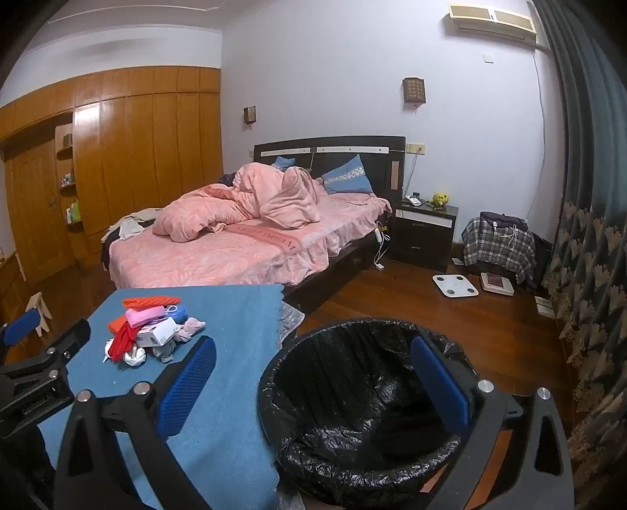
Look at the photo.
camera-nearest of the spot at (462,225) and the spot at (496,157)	the spot at (496,157)
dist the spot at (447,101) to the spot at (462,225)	1.1 m
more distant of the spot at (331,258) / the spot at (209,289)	the spot at (331,258)
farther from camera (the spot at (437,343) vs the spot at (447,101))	the spot at (447,101)
